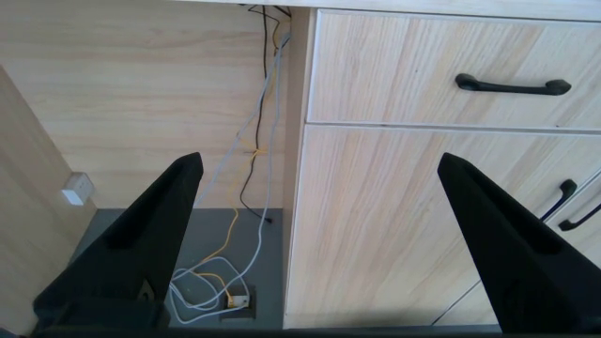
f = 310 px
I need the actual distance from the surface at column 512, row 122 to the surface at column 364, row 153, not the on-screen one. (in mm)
175 millimetres or so.
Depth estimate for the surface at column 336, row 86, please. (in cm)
Roughly 33.8 centimetres.
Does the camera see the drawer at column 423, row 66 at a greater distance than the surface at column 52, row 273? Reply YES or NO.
NO
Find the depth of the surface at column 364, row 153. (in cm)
Looks like 41.0 centimetres.
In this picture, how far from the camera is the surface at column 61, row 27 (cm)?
74.8 centimetres.
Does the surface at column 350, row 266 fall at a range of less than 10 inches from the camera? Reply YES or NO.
NO
